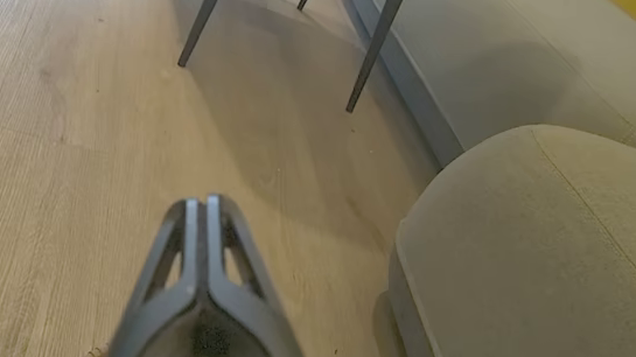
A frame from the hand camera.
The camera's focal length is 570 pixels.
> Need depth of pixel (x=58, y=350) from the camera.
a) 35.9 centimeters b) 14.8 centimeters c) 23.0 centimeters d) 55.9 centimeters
d) 55.9 centimeters
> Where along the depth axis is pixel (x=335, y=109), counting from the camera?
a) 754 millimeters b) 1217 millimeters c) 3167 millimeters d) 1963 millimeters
b) 1217 millimeters
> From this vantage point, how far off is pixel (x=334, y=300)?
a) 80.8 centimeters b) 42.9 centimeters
a) 80.8 centimeters
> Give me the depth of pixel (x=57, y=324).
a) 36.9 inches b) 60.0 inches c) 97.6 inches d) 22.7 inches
d) 22.7 inches
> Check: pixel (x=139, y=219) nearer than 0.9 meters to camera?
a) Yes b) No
a) Yes
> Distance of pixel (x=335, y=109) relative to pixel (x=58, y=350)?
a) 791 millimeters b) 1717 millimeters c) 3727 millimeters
a) 791 millimeters
